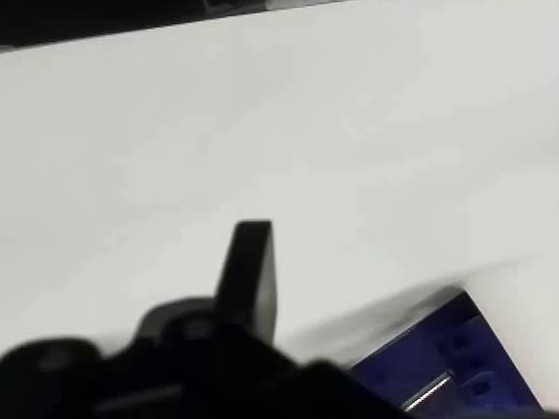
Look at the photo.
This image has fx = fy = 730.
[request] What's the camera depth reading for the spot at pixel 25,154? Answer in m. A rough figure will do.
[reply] Roughly 0.43 metres.
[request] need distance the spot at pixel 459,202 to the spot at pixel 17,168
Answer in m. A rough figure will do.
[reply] My estimate is 0.26 metres.
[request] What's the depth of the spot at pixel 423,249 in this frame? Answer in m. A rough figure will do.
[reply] It's 0.47 metres away.
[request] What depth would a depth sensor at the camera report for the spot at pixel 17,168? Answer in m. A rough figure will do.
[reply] It's about 0.44 metres away.
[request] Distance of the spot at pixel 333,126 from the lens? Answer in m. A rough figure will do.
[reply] 0.44 metres.
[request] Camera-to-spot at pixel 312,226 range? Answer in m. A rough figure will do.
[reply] The camera is 0.46 metres from the spot at pixel 312,226.
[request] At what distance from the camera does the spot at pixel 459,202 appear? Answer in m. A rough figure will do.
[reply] The camera is 0.46 metres from the spot at pixel 459,202.
